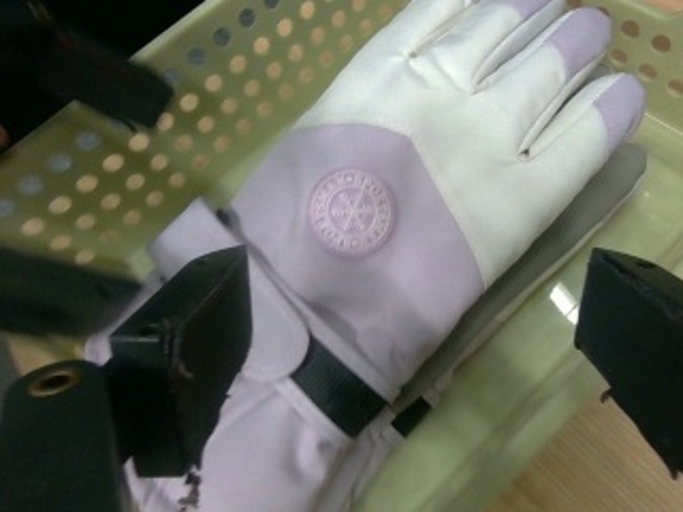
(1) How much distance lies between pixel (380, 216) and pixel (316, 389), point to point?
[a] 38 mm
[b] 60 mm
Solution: b
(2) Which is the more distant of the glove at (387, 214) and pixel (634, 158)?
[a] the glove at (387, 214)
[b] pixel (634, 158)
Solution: b
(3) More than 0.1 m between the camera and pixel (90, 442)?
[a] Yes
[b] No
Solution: b
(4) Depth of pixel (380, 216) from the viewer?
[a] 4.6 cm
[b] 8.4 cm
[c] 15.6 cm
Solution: c
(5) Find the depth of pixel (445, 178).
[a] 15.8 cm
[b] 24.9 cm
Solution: a
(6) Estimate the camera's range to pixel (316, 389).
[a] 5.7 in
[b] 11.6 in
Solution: a
